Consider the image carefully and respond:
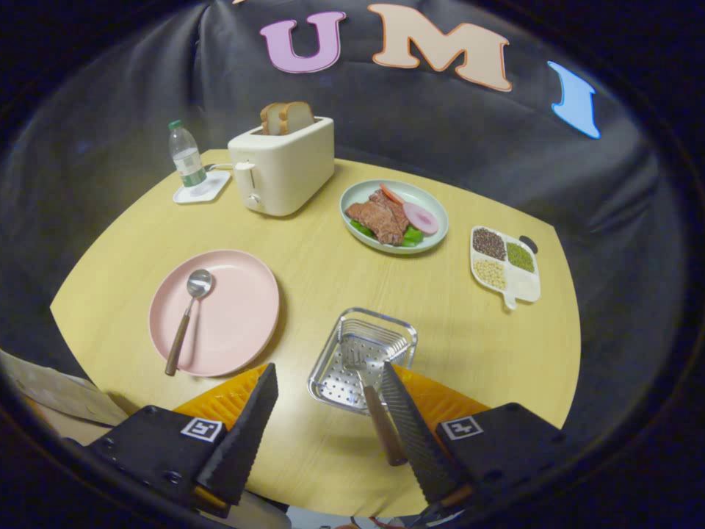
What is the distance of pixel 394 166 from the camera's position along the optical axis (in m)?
0.638

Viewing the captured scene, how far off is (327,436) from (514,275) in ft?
1.336

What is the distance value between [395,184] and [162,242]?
0.506 m

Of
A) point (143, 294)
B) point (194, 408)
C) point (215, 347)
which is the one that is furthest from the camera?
point (143, 294)

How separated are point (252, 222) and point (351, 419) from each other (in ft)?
1.326

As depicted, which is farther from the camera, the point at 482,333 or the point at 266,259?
the point at 266,259

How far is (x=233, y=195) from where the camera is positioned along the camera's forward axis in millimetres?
473

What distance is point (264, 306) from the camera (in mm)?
305

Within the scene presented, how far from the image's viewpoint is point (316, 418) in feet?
0.749

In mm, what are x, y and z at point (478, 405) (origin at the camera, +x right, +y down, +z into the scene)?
(58, 71, 79)

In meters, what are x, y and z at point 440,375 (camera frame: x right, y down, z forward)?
(0.119, 0.165, 0.269)

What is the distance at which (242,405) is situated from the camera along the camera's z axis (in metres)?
0.081

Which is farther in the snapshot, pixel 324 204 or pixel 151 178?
pixel 151 178

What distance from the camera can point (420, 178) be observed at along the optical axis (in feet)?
1.845

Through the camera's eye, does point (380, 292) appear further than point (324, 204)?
No

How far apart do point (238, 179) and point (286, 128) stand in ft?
0.444

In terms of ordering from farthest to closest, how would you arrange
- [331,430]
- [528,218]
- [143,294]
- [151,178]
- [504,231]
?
[151,178]
[528,218]
[504,231]
[143,294]
[331,430]

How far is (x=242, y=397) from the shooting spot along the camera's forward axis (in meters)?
0.088

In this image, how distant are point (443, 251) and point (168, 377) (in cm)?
50.2

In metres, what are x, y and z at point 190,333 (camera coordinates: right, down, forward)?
(-0.226, 0.110, 0.268)

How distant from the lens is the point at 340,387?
0.792 ft

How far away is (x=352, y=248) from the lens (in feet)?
1.303

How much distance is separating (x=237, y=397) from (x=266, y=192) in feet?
1.205
